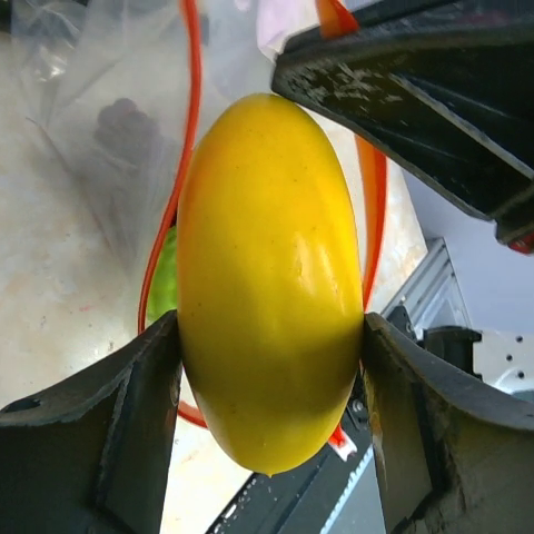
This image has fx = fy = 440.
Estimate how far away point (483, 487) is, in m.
0.062
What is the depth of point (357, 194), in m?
0.609
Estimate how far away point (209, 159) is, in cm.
11.4
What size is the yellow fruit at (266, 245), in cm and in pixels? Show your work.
True span ≈ 11.3 cm
Edge pixels: (259, 93), (278, 473)
Apparent span = sqrt((278 - 259)^2 + (473 - 93)^2) = 380 px
